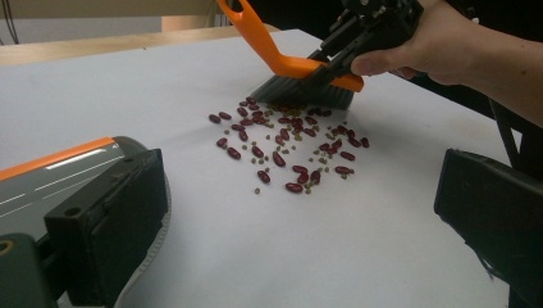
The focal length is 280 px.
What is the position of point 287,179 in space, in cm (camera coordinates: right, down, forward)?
(1.5, 2.4, 26.3)

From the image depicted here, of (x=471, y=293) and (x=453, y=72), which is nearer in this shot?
(x=471, y=293)

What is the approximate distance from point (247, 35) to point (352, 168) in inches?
6.80

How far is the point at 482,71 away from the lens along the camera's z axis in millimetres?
270

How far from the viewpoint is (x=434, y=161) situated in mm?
348

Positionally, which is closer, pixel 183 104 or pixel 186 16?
pixel 183 104

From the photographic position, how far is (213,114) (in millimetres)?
310

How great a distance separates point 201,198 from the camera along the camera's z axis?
22.3cm

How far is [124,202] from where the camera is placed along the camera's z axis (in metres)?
0.068

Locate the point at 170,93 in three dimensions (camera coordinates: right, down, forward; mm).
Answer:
(-120, -73, 332)

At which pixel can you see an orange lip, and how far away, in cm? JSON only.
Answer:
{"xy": [59, 155], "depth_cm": 21.7}

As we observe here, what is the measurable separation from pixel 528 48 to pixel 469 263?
206 millimetres

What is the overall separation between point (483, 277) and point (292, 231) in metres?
0.161

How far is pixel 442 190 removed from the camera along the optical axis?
8.9 centimetres

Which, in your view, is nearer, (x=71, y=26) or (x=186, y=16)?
(x=71, y=26)

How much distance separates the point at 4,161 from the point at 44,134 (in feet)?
0.123

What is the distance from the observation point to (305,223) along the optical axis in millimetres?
227

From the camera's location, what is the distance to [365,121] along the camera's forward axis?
0.388 metres
